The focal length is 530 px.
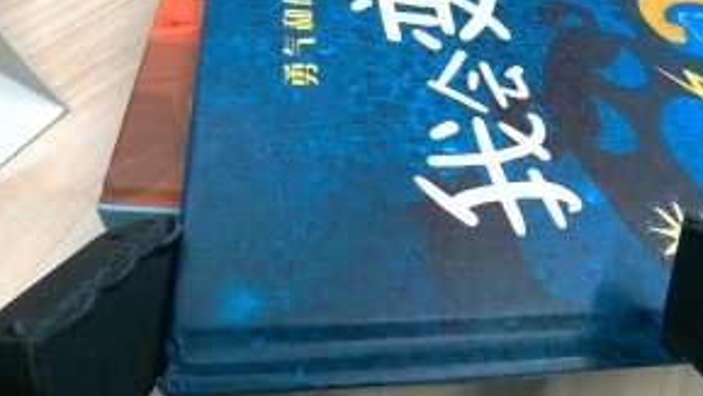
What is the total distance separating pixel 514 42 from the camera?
12.6 cm

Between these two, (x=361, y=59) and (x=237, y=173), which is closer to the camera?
(x=237, y=173)

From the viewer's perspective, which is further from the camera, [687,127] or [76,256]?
[687,127]

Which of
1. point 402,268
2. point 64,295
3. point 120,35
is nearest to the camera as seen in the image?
point 64,295

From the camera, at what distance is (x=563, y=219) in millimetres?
95

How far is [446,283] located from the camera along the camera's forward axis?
0.085 metres

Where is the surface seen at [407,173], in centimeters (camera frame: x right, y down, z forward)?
(1.0, -0.4, 9.5)

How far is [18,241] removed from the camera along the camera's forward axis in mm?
135

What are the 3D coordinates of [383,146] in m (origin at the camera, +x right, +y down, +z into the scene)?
(0.006, -0.009, 0.098)

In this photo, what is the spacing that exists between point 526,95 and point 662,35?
0.201 feet

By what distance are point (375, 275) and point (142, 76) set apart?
2.53 inches

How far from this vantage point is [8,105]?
15.5 centimetres

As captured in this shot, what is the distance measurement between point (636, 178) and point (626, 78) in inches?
1.37

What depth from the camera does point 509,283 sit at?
8.6cm

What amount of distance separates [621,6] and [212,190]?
0.425 ft

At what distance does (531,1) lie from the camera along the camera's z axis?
14.2 cm

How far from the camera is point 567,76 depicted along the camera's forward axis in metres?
0.121

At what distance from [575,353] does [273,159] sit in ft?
0.201

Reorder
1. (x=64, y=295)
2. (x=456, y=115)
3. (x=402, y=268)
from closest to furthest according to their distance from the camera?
1. (x=64, y=295)
2. (x=402, y=268)
3. (x=456, y=115)

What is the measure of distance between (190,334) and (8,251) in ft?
0.275

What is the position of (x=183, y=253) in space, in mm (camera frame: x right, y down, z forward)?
(-26, 9, 82)

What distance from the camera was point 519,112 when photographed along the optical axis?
0.357 feet

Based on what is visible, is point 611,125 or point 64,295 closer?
point 64,295
